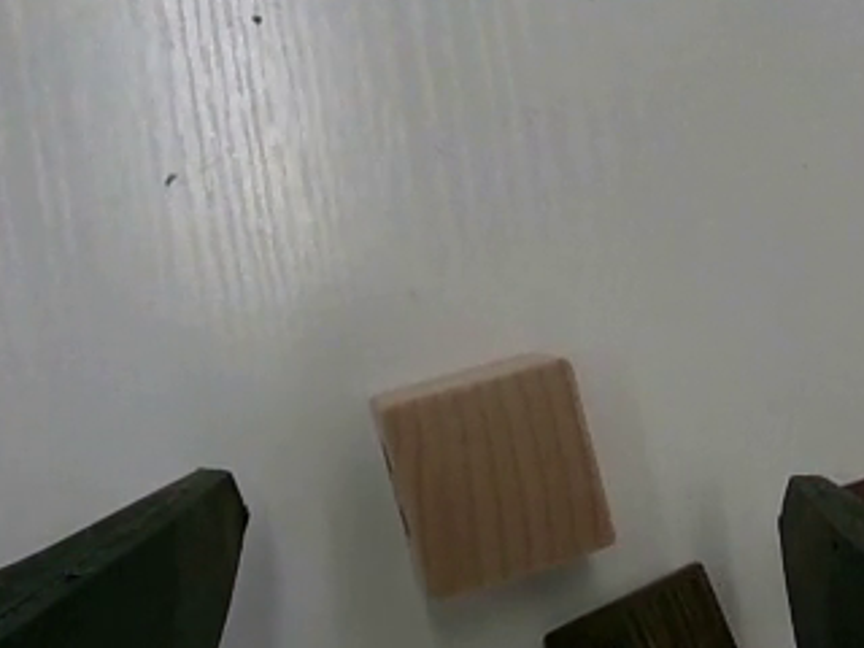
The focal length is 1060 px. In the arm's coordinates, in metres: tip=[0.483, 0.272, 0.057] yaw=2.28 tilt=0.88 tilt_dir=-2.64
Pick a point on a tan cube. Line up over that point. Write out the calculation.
Tan cube: pixel (490, 452)
Going straight down, the gripper lands at: (492, 488)
Gap right in the picture ≈ -0.001 m
Gap up in the picture ≈ 0.005 m
Picture right, in the arm's axes = (cos(yaw), sin(yaw)) = (cos(2.28), sin(2.28)) = (-0.651, 0.759)
Picture up, in the arm's axes = (-sin(yaw), cos(yaw)) = (-0.759, -0.651)
Move = gap right · picture right + gap up · picture up = -0.001 · (-0.651, 0.759) + 0.005 · (-0.759, -0.651) = (-0.003, -0.004) m
New position = tip + move = (0.483, 0.272) + (-0.003, -0.004) = (0.480, 0.268) m
Distance to move = √((-0.003)² + (-0.004)²) = 0.005 m
Lined up to begin with (within 0.02 m)? 0.005 < 0.02, so yes
